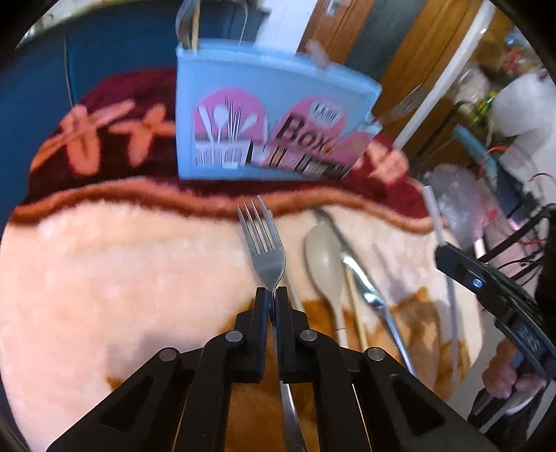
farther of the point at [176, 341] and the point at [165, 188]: The point at [165, 188]
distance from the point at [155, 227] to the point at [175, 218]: 1.6 cm
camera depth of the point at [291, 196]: 18.8 cm
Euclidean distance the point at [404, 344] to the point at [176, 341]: 17.6 cm
